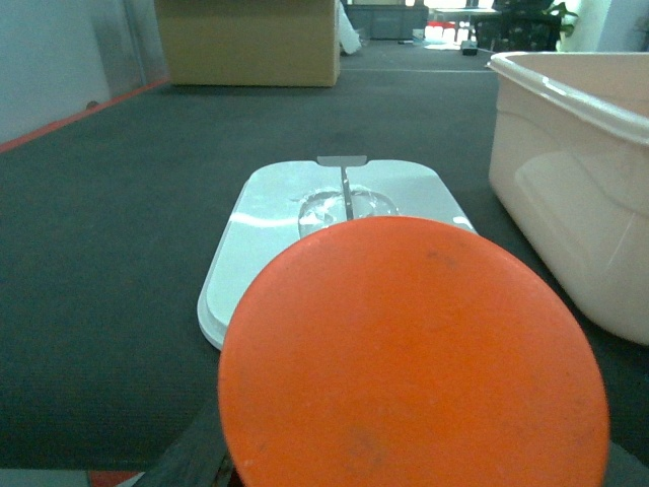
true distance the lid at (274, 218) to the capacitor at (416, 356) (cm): 35
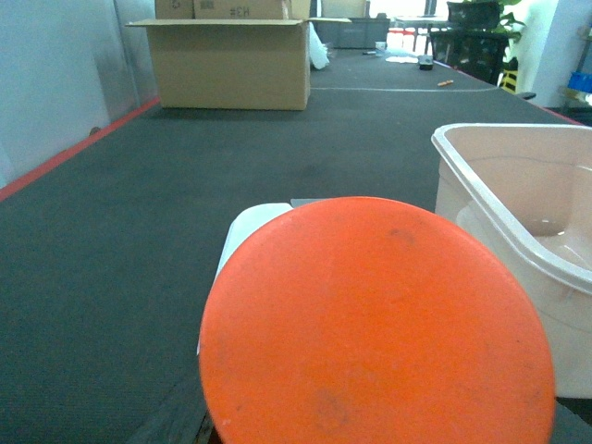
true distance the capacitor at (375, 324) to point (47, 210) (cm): 69
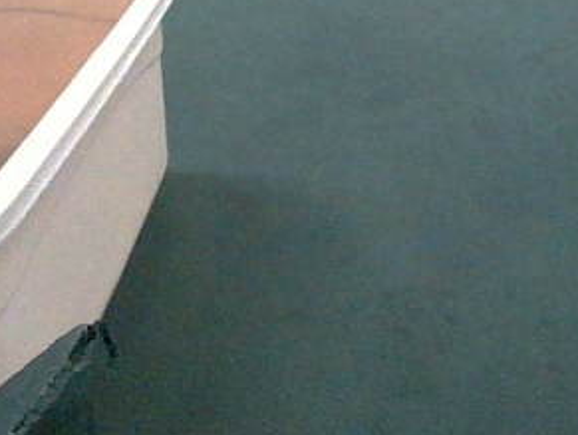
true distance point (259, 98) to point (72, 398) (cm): 57
